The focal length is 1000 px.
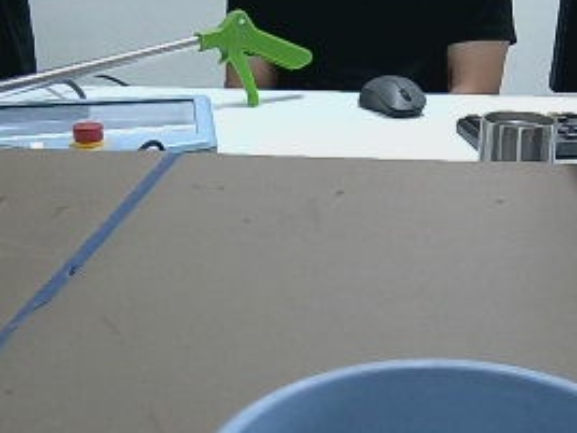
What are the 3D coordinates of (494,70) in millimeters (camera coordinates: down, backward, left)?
(-228, -1538, -320)

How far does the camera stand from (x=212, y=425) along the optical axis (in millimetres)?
369

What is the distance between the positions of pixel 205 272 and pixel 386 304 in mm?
99

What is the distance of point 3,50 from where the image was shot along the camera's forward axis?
1817 mm

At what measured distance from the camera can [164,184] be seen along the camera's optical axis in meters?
0.656

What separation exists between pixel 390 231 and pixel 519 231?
7.5 centimetres

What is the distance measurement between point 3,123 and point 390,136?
426mm

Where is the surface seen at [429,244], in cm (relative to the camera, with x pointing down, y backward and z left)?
(1.5, -54.7, -7.8)

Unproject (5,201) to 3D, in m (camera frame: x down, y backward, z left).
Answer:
(-0.009, -0.627, 0.171)

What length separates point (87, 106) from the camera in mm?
1177

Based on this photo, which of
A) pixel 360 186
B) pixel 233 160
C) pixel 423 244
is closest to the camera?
pixel 423 244

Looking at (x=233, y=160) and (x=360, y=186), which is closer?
(x=360, y=186)

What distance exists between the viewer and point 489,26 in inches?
60.73

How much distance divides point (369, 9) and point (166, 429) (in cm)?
125.8

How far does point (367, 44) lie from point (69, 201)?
1000 mm

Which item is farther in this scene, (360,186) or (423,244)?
(360,186)

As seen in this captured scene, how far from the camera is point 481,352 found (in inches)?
16.56

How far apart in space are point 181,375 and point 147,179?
279 millimetres

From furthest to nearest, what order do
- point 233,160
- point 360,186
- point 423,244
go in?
point 233,160 → point 360,186 → point 423,244

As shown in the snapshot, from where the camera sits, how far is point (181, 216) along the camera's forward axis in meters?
0.597

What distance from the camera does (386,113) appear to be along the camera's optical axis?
1257 mm

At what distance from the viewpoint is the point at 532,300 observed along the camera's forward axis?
0.471 metres
